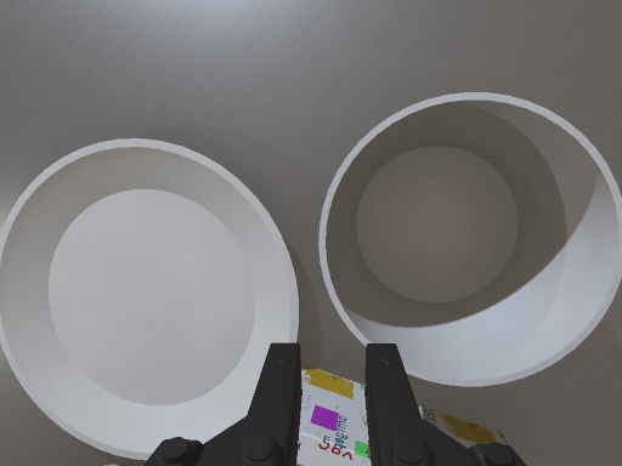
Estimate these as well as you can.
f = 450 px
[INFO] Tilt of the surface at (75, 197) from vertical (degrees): 63°
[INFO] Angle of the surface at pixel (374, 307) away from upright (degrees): 5°
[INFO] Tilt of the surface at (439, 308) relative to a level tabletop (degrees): 81°
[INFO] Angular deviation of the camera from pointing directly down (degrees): 10°
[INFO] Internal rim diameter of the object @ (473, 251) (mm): 92 millimeters
